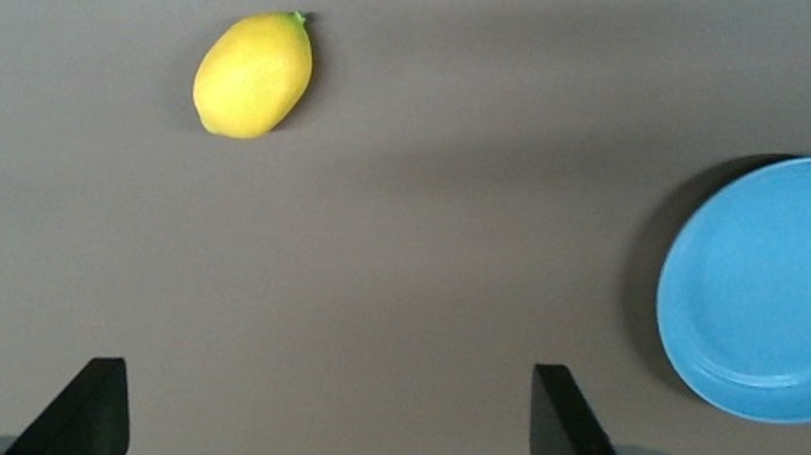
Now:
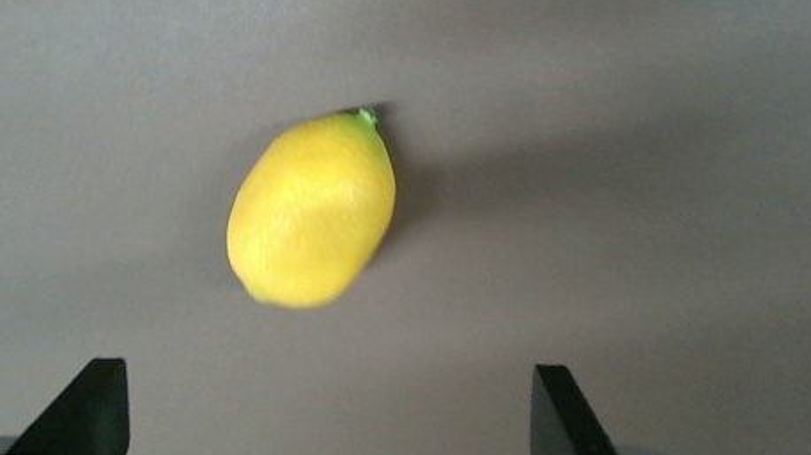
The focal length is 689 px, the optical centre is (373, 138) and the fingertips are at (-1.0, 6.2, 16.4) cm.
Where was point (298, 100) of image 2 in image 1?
[255, 2]
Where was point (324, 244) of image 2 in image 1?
[259, 92]
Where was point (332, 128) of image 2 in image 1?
[274, 19]
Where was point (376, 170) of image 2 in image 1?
[300, 50]
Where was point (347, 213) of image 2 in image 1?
[277, 74]
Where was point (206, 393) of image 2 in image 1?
[160, 205]
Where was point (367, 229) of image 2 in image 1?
[289, 85]
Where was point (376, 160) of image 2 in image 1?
[301, 43]
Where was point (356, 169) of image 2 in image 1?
[287, 47]
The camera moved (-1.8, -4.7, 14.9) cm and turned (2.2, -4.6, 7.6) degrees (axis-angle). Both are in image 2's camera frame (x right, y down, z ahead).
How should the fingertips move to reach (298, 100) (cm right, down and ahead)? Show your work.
Match in image 1: (255, 2)
Lens distortion: small
Without the rotation = (255, 2) rotated by (-2.2, 4.6, -7.6) degrees = (297, 43)
Parallax in y = 43 − 100 = -57 px
Pixels from centre = 43 − 138 = -95 px
Depth = (focal length × move down − pixels from centre × move ahead) / parallax = (689 × (-4.7) − (-95) × 14.9) / (-57) = (-3238.3 − (-1415.5)) / (-57) = -1822.8 / (-57) = 32.0 cm
Right of the camera = (x − centre x) × depth / focal length = (298 − 373) × 32.0 / 689 = -3.5 cm
Down from the camera = (y − centre y) × depth / focal length = (100 − 138) × 32.0 / 689 = -1.8 cm
Offset = (right, down, depth) − fingertips = (-3.5, -1.8, 32.0) − (-1.0, 6.2, 16.4) = (-2.5, -8.0, 15.6) cm
Is that point where the fingertips would close? no
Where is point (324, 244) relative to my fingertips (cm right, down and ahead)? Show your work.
Match in image 1: (259, 92)
Lens distortion: small
Without the rotation = (259, 92) rotated by (-2.2, 4.6, -7.6) degrees = (312, 130)
Parallax in y = 130 − 244 = -114 px
Pixels from centre = 130 − 138 = -8 px
Depth = (focal length × move down − pixels from centre × move ahead) / parallax = (689 × (-4.7) − (-8) × 14.9) / (-114) = (-3238.3 − (-119.2)) / (-114) = -3119.1 / (-114) = 27.4 cm
Right of the camera = (x − centre x) × depth / focal length = (324 − 373) × 27.4 / 689 = -1.9 cm
Down from the camera = (y − centre y) × depth / focal length = (244 − 138) × 27.4 / 689 = 4.2 cm
Offset = (right, down, depth) − fingertips = (-1.9, 4.2, 27.4) − (-1.0, 6.2, 16.4) = (-0.9, -2.0, 11.0) cm
Is that point where the fingertips would close? no
